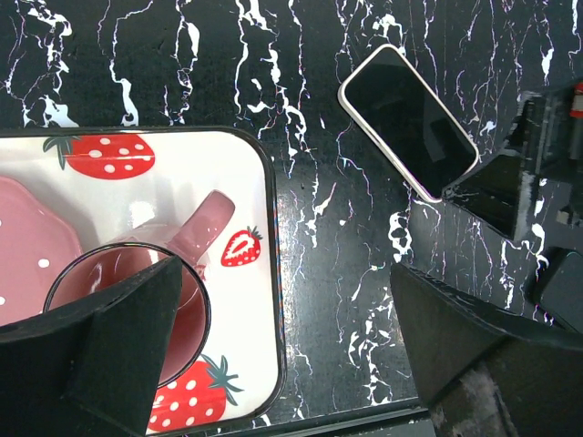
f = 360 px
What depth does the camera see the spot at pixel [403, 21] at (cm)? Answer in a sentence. The spot at pixel [403, 21] lies at roughly 34.0 centimeters from the camera.
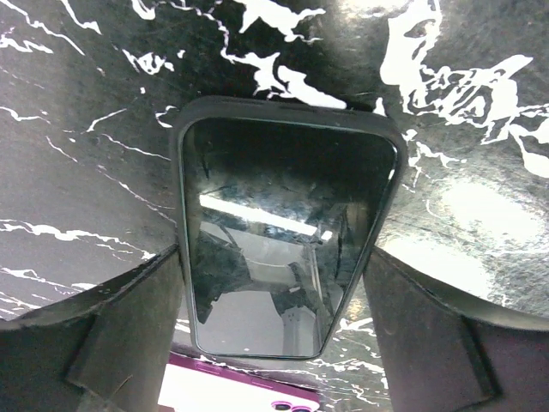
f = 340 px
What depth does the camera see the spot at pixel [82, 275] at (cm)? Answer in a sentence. The spot at pixel [82, 275] lies at roughly 16.5 centimeters from the camera.
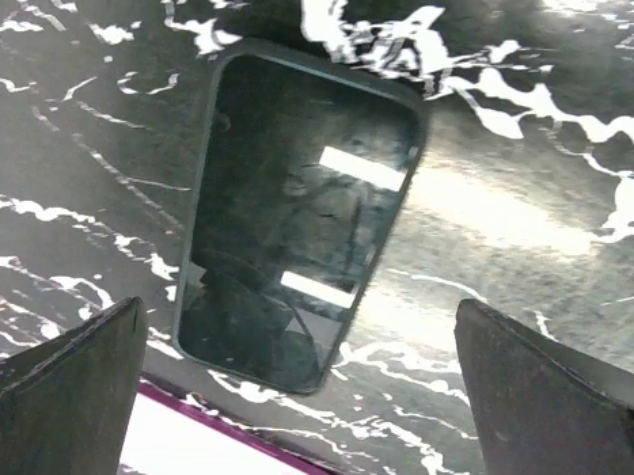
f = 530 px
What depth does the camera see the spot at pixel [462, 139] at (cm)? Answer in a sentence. The spot at pixel [462, 139] lies at roughly 18.0 centimeters from the camera.
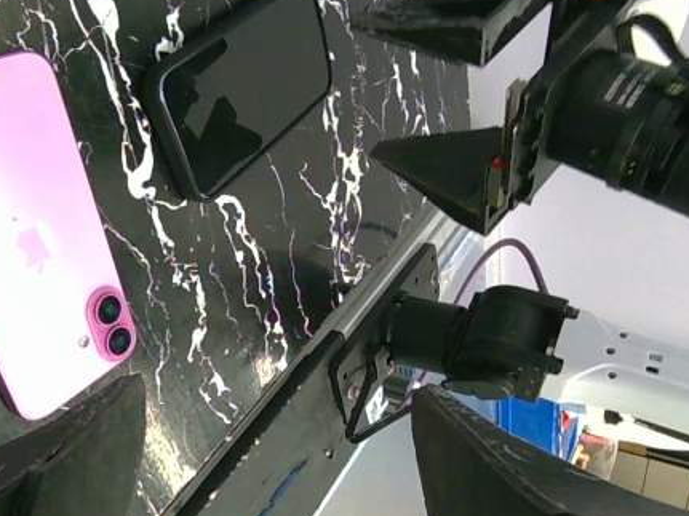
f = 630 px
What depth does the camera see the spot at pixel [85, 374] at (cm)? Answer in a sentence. The spot at pixel [85, 374] lies at roughly 27.8 centimeters from the camera.
